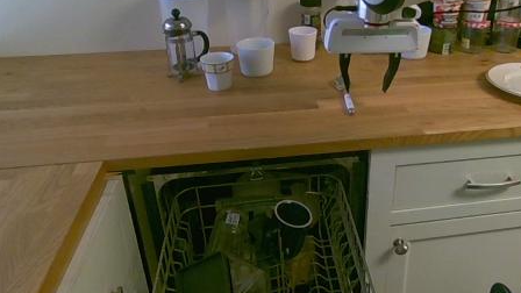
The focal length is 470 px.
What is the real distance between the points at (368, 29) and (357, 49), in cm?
4.6
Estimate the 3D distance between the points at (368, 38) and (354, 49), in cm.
3.5
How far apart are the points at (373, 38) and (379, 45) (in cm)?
2.1
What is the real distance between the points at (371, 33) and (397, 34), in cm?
5.4
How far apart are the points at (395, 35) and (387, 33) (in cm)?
1.8
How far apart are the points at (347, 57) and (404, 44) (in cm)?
12.1
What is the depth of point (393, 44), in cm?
96.5
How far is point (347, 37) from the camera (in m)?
0.944
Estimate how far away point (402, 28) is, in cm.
95.3
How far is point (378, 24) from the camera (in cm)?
92.7
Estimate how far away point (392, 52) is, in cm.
98.2
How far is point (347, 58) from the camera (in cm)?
97.5
